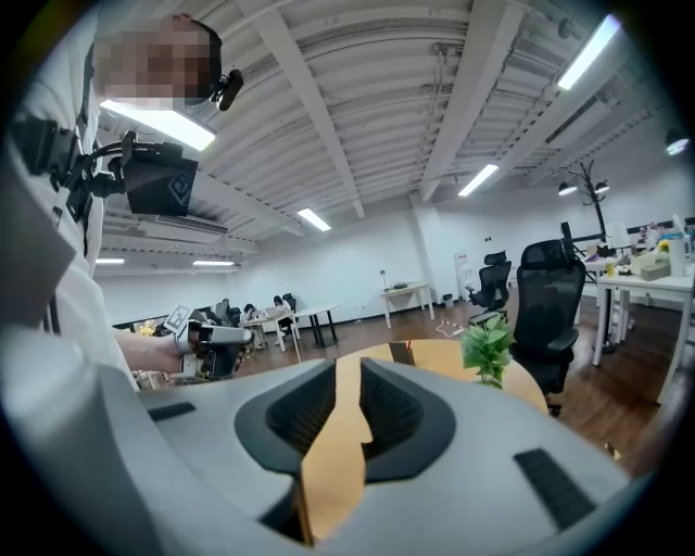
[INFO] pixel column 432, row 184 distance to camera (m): 2.82
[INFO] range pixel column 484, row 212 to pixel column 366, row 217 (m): 3.35
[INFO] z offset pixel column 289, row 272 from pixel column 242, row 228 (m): 1.11
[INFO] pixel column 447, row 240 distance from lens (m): 3.84
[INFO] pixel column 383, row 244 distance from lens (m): 4.14
